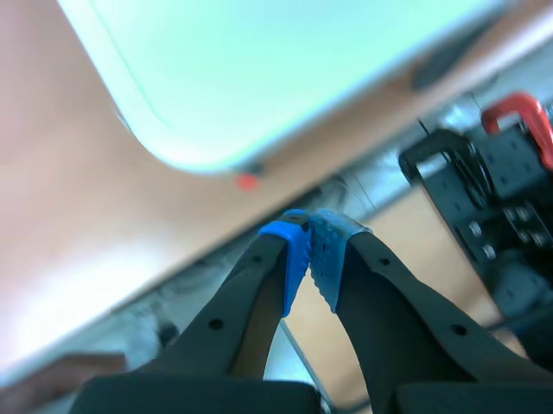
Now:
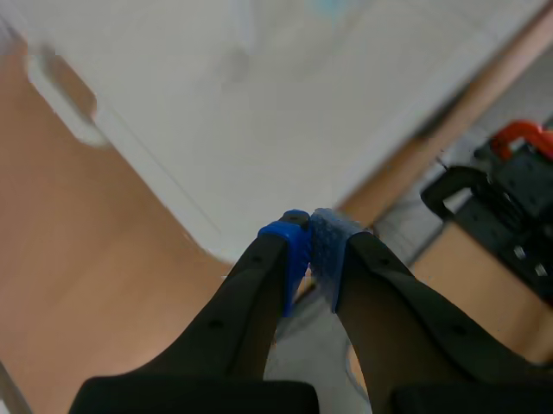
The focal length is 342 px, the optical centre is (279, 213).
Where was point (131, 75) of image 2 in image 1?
out of view
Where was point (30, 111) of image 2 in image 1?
out of view
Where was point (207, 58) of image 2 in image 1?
out of view
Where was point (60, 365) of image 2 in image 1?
out of view
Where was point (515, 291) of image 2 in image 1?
[458, 266]
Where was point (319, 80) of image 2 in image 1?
out of view
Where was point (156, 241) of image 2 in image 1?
[109, 141]
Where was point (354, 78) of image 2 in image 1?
out of view
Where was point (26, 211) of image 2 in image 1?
out of view
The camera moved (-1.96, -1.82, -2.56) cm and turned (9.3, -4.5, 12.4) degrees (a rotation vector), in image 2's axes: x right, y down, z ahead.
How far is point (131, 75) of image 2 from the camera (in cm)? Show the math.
Match in image 1: out of view, so can't triangulate
Depth ≈ 30.7 cm
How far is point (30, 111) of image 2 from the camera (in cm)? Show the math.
Match in image 1: out of view, so can't triangulate
Depth ≈ 59.2 cm
